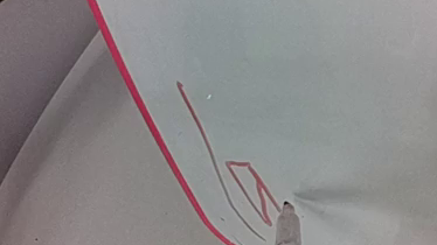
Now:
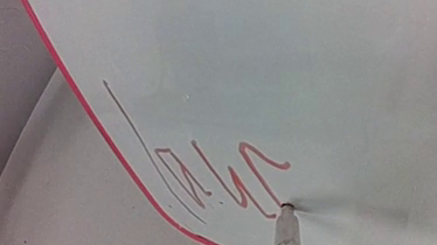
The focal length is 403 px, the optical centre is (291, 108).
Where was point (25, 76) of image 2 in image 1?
[44, 64]
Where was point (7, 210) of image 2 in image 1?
[17, 203]
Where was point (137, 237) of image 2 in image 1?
out of view
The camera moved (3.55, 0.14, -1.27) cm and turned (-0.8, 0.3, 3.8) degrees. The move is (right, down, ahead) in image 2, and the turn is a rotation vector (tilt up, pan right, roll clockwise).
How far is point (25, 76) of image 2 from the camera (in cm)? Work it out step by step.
Match in image 1: (44, 64)
Lens distortion: too large to triangulate
Depth: about 46.8 cm
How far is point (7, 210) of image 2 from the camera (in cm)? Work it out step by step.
Match in image 1: (17, 203)
Lens distortion: too large to triangulate
Depth: about 40.8 cm
